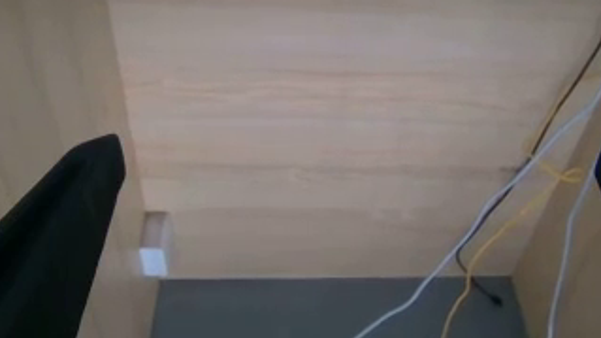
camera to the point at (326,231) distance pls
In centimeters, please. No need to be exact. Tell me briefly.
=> From the lens, the point at (326,231) is about 118 centimeters away.
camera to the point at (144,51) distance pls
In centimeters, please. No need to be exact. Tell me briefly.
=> From the lens, the point at (144,51) is about 88 centimeters away.
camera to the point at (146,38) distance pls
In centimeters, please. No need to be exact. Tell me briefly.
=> From the lens, the point at (146,38) is about 86 centimeters away.
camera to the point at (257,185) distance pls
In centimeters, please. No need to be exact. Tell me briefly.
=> From the lens, the point at (257,185) is about 108 centimeters away.
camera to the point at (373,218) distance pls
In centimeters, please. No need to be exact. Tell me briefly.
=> From the lens, the point at (373,218) is about 116 centimeters away.
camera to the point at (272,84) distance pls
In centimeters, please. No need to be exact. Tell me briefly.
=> From the lens, the point at (272,84) is about 93 centimeters away.
